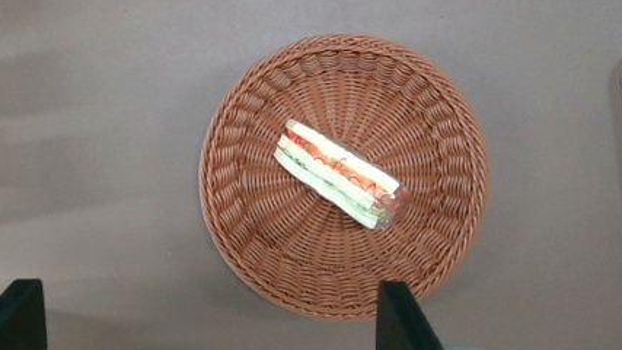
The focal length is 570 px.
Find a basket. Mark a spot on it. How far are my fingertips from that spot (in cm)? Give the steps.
Where the fingertips would meet: pixel (215, 289), depth: about 16.3 cm
Basket: pixel (361, 89), depth: about 61.7 cm
Forward = object depth - fingertip depth = 61.7 - 16.3 = 45.4 cm
Right of the fingertips: about 12.6 cm
Down from the fingertips: about -7.3 cm
Distance = sqrt(forward^2 + right^2 + down^2) = sqrt(45.4^2 + 12.6^2 + (-7.3)^2) = 47.7 cm
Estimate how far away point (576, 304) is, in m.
0.62
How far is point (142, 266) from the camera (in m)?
0.64
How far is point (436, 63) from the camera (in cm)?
62.6
